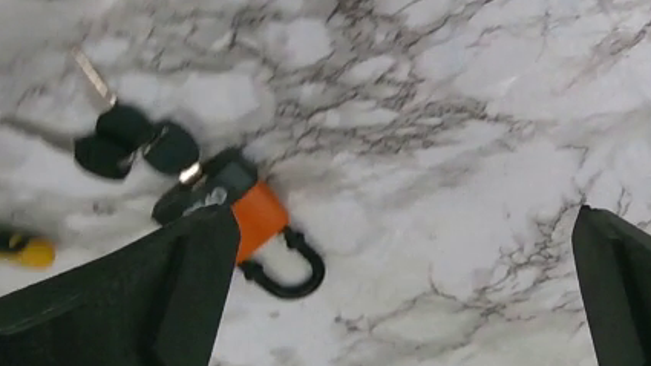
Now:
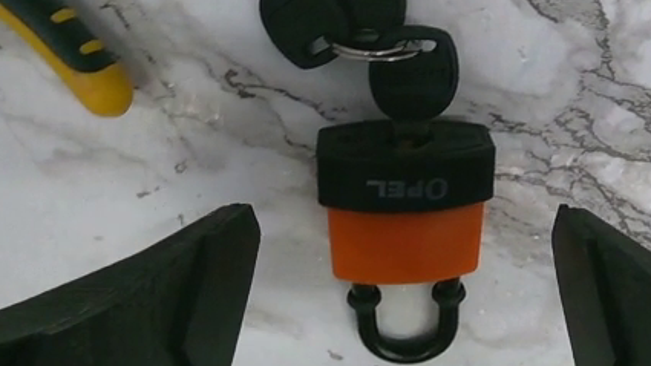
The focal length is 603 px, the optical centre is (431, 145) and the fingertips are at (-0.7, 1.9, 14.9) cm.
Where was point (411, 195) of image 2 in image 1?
[210, 206]
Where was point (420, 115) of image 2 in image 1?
[188, 165]
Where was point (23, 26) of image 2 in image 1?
out of view
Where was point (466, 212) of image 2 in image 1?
[250, 194]
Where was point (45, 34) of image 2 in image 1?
out of view
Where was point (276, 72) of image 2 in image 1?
[115, 189]
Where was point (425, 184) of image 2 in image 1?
[211, 196]
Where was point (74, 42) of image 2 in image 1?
[4, 242]
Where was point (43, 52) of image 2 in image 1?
out of view
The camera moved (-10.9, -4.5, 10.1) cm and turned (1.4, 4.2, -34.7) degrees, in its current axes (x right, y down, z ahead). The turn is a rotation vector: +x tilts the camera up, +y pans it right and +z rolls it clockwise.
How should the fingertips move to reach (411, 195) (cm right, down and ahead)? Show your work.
Match in image 1: (210, 206)
Lens distortion: small
With the camera's turn undone = (210, 206) rotated by (-1.4, -4.2, 34.7) degrees = (161, 68)
Parallax in x = 161 - 411 = -250 px
Pixels from centre = 161 - 431 = -270 px
Depth = (focal length × move right - pixels from centre × move ahead) / parallax = (603 × (-10.9) - (-270) × 10.1) / (-250) = (-6572.7 - (-2727)) / (-250) = -3845.7 / (-250) = 15.4 cm
Right of the camera = (x - centre x) × depth / focal length = (411 - 431) × 15.4 / 603 = -0.5 cm
Down from the camera = (y - centre y) × depth / focal length = (195 - 145) × 15.4 / 603 = 1.3 cm
From the fingertips = (right, down, depth) - fingertips = (-0.5, 1.3, 15.4) - (-0.7, 1.9, 14.9) = (0.2, -0.6, 0.5) cm
Would the fingertips close on that exact spot? maybe
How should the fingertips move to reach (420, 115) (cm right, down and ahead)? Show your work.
Match in image 1: (188, 165)
Lens distortion: small
With the camera's turn undone = (188, 165) rotated by (-1.4, -4.2, 34.7) degrees = (167, 20)
Parallax in x = 167 - 420 = -253 px
Pixels from centre = 167 - 431 = -264 px
Depth = (focal length × move right - pixels from centre × move ahead) / parallax = (603 × (-10.9) - (-264) × 10.1) / (-253) = (-6572.7 - (-2666.4)) / (-253) = -3906.3 / (-253) = 15.4 cm
Right of the camera = (x - centre x) × depth / focal length = (420 - 431) × 15.4 / 603 = -0.3 cm
Down from the camera = (y - centre y) × depth / focal length = (115 - 145) × 15.4 / 603 = -0.8 cm
From the fingertips = (right, down, depth) - fingertips = (-0.3, -0.8, 15.4) - (-0.7, 1.9, 14.9) = (0.4, -2.7, 0.5) cm
Would the fingertips close on that exact spot? no
